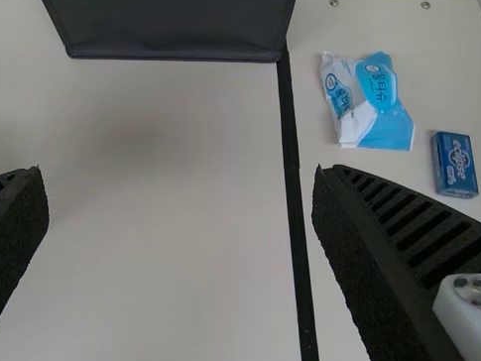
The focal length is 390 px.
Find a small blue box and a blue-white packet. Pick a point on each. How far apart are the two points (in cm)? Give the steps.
Small blue box: pixel (452, 158), depth ≈ 45.9 cm
Blue-white packet: pixel (371, 118), depth ≈ 44.5 cm
Difference in the image plane ≈ 11.3 cm
Depth difference = 45.9 − 44.5 = 1.4 cm
Distance = √(difference in the image plane² + depth difference²) = √(11.3² + 1.4²) = 11.4 cm
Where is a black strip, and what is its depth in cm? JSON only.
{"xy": [285, 90], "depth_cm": 51.7}
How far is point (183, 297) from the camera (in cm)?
40.5
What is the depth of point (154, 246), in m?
0.426
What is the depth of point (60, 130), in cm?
48.4
